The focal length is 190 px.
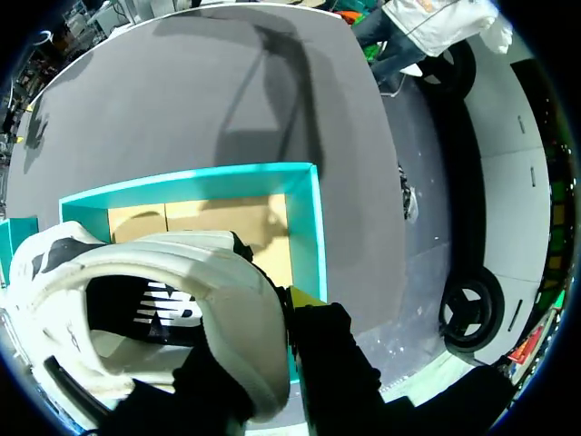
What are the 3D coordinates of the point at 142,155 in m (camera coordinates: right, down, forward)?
(-0.268, -0.117, 0.279)

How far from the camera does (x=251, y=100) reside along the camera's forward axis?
0.319 m

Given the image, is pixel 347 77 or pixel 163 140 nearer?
pixel 163 140

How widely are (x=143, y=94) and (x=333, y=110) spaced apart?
42.2 centimetres

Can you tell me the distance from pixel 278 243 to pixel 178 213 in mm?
182

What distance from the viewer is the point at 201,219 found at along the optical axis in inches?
11.90

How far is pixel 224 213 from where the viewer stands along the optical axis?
0.310 meters

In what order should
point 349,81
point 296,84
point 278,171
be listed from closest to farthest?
1. point 278,171
2. point 296,84
3. point 349,81

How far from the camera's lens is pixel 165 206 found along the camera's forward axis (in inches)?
11.35

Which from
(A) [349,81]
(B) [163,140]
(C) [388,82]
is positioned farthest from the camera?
(C) [388,82]

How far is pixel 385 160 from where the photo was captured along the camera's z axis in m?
0.384

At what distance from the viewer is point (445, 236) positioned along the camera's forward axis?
1.508 meters

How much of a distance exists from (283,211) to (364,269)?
0.217 m

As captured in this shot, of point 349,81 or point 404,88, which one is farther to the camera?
point 404,88

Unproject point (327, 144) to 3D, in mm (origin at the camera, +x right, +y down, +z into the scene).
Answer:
(84, -143, 352)

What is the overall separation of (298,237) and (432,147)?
2064 mm

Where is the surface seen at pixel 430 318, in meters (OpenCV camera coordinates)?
(1.706, 1.175, 1.518)

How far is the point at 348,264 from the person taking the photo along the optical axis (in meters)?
0.369

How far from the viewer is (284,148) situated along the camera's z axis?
33.6 cm

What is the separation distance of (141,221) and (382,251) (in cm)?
49.6

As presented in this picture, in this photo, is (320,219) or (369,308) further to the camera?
(369,308)

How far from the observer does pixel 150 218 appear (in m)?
0.281

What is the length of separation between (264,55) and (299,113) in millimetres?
179
